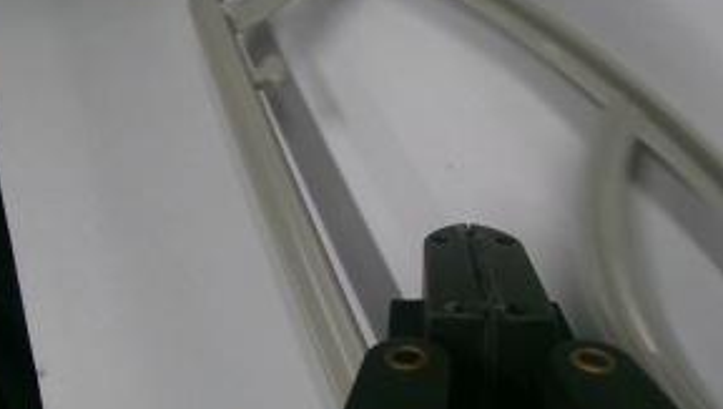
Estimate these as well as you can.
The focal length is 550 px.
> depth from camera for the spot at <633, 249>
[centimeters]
12.8 cm.
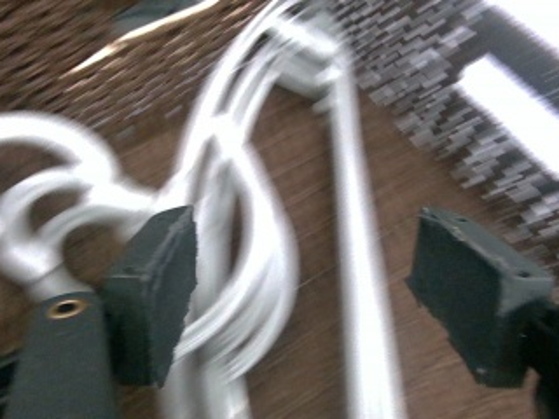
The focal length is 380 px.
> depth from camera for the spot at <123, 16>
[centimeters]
24.3 cm.
